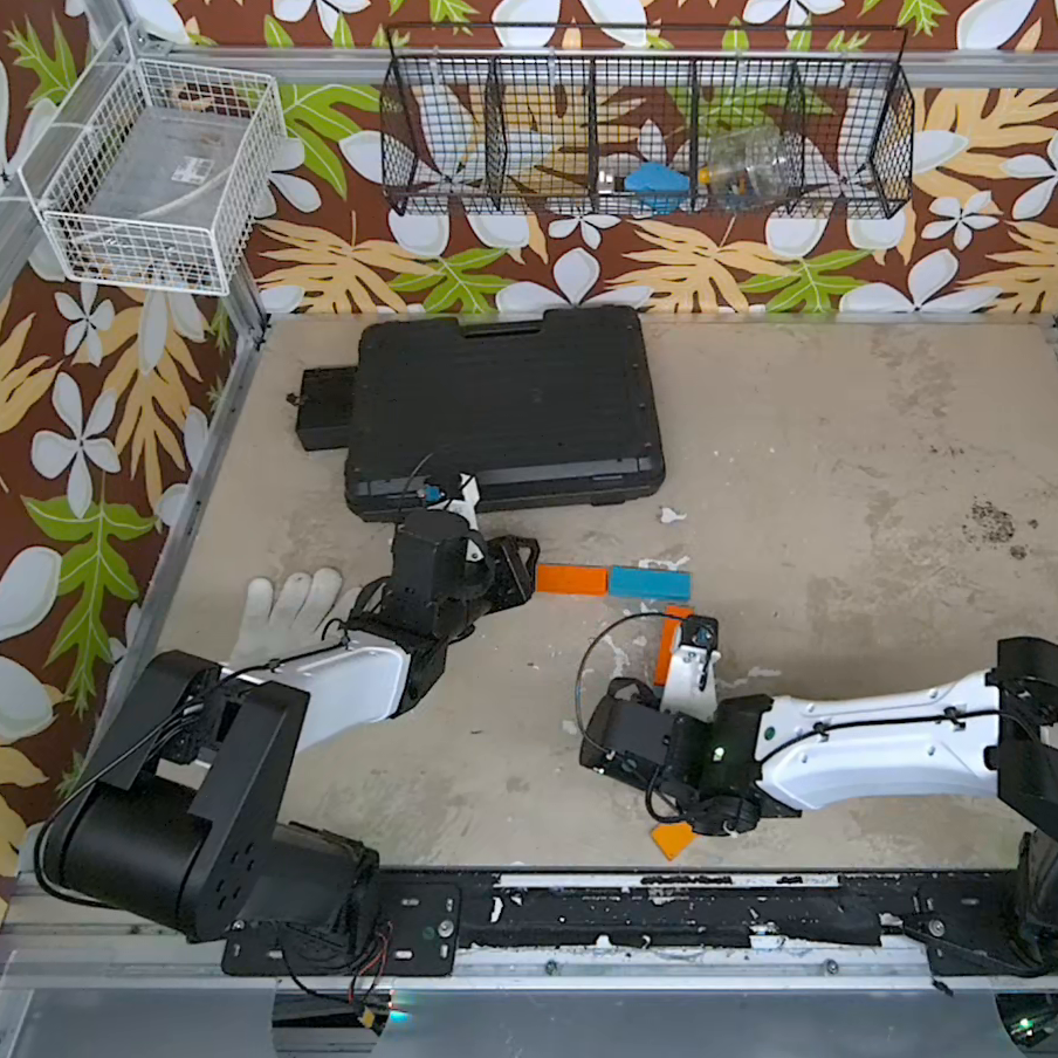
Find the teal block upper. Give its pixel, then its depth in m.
(629, 581), 0.979 m
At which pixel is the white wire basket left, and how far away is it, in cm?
(150, 173), 86.3 cm
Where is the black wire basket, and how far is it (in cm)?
(544, 117), 98.2 cm
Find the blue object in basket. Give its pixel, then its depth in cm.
(661, 185), 97.1 cm
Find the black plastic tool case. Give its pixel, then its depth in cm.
(562, 411), 102.9 cm
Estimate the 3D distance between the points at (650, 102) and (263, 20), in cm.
43.0
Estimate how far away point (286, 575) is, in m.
0.972
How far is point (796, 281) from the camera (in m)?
1.230
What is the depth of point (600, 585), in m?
0.952
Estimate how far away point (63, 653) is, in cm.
84.5
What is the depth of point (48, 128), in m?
0.807
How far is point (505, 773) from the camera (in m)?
0.845
